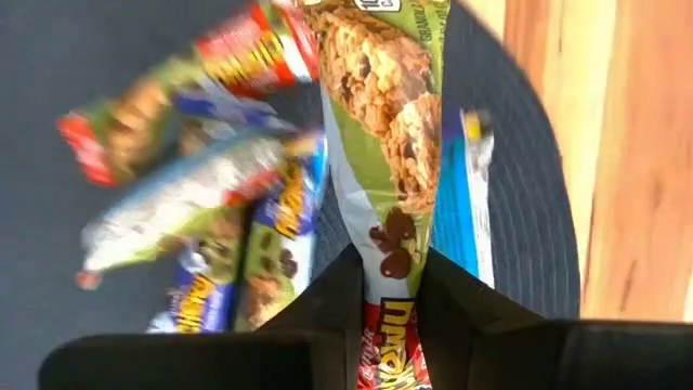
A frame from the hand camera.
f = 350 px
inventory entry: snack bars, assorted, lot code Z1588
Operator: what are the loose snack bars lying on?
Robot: they're lying on a dark surface with a curved edge.
Operator: So how much further back is the spot at pixel (9, 152) than the spot at pixel (348, 130), then? Give it in cm.
Robot: 13 cm
Operator: depth from camera for the spot at pixel (352, 290)
Give it in cm.
Robot: 7 cm
Operator: If I'm looking through this camera, how far away is the spot at pixel (539, 258)? Give it in cm.
Robot: 16 cm
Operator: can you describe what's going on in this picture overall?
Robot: a black gripper is holding a wrapped granola bar up close to the camera. below it, more colorful snack bar wrappers are scattered on a dark surface with a curved edge, and light wood shows on the right.
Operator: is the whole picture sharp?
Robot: no, it's pretty blurry, especially the wrappers on the left.
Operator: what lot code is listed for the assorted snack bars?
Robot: lot code Z1588
Operator: Tell me if the green granola bar at (381, 141) is beyond 10 cm from the camera. Answer yes or no.
Robot: No
